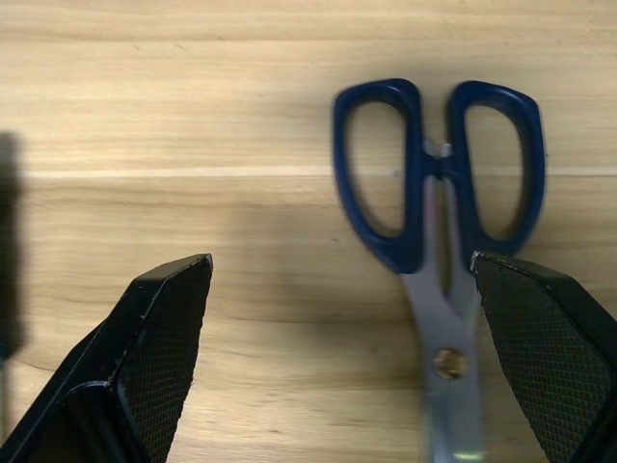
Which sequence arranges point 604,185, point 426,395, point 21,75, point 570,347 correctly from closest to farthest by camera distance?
point 570,347
point 426,395
point 604,185
point 21,75

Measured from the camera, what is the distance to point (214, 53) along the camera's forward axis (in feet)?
0.58

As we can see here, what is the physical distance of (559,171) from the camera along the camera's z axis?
155mm

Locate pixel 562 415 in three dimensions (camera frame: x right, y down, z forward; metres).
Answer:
(0.046, 0.033, 0.067)

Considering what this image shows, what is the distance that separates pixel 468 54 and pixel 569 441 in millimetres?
164

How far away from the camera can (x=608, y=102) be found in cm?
16.4

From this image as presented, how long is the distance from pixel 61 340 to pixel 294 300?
0.09m

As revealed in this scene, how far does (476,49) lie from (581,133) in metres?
0.06

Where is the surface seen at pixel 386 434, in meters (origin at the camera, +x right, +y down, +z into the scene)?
(0.027, 0.070, 0.129)

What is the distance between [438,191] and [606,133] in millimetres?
81

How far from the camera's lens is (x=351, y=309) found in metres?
0.14

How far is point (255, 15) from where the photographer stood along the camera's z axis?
18.4 cm

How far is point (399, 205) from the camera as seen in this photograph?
15.3 centimetres

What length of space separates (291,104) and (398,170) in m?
0.06

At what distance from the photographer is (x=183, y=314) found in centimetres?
8.1

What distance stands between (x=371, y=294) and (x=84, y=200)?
12.4 centimetres

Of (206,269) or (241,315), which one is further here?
(241,315)

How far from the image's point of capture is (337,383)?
0.14 m

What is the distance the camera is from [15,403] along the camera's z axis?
13.8 centimetres

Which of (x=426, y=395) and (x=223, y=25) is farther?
(x=223, y=25)

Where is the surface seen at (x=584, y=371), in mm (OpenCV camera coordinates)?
(46, 23, 62)

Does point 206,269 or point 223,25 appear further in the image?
point 223,25

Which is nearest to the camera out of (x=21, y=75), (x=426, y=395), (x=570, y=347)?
(x=570, y=347)
